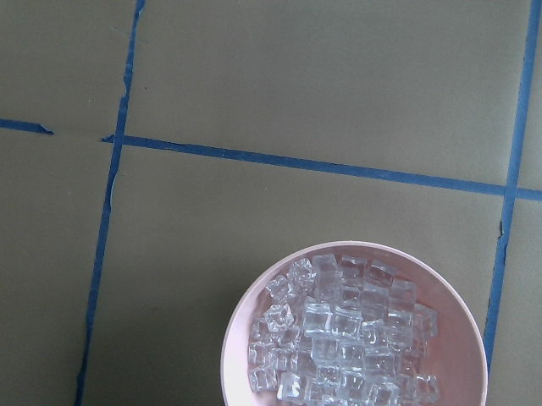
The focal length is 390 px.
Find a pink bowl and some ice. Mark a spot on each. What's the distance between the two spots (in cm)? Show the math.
Pink bowl: pixel (456, 355), depth ≈ 32.3 cm
Ice: pixel (347, 320), depth ≈ 34.3 cm
Gap in the image plane ≈ 8.9 cm
Depth gap = 34.3 − 32.3 = 2.0 cm
Straight-line distance = √(gap in the image plane² + depth gap²) = √(8.9² + 2.0²) = 9.1 cm
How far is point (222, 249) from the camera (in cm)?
40.8
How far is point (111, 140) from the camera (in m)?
0.421
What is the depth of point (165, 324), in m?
0.412
